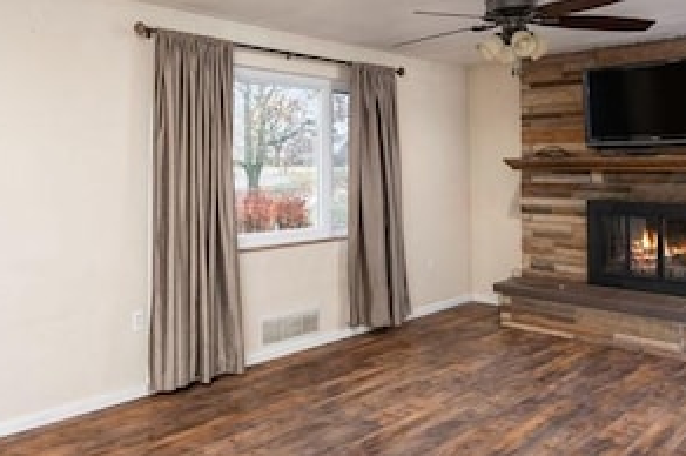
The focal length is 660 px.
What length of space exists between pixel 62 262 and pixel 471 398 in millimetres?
2632

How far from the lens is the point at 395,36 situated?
532 centimetres

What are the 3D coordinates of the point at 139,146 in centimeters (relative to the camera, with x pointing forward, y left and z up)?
(402, 131, 52)

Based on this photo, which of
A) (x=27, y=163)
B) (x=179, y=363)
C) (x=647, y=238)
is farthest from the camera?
(x=647, y=238)

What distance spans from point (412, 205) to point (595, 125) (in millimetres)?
1715

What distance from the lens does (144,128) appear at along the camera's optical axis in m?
4.03

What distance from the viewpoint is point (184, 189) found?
4.15 metres

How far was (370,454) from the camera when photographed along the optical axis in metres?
3.51

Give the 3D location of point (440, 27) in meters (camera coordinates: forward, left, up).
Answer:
(5.01, -0.70, 1.53)

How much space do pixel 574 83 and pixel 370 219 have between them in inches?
91.9

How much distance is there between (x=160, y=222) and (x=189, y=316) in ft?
2.13

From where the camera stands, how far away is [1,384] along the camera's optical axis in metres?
3.41

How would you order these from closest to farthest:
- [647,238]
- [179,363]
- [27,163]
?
[27,163] → [179,363] → [647,238]

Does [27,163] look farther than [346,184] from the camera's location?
No

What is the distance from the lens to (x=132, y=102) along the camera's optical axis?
155 inches

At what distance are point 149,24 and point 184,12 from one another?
11.9 inches

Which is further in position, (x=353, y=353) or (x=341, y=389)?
(x=353, y=353)

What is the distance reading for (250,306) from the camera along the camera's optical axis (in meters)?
4.86

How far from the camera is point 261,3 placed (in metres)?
4.06

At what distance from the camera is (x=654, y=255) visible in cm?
609

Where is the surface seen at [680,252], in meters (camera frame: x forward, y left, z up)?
(5.97, -2.67, -0.15)

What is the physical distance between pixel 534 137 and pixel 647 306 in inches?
73.3

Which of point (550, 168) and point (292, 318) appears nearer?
point (292, 318)
